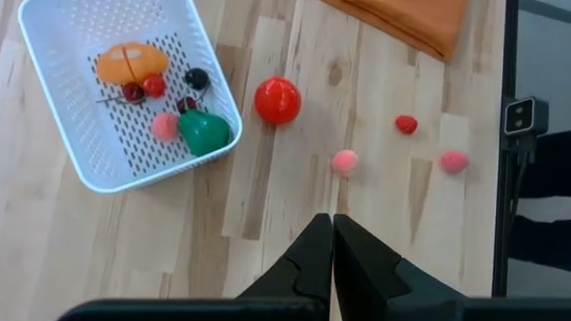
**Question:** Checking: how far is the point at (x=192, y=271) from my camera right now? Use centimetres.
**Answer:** 37.9

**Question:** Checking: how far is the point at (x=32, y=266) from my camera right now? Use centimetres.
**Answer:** 35.8

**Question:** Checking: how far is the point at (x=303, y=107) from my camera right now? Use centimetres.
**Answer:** 42.7

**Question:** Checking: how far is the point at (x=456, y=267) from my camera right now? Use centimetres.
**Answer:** 42.3

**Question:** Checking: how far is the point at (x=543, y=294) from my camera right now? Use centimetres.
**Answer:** 122.3

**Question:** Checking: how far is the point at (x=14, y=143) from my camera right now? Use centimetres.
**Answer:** 37.4

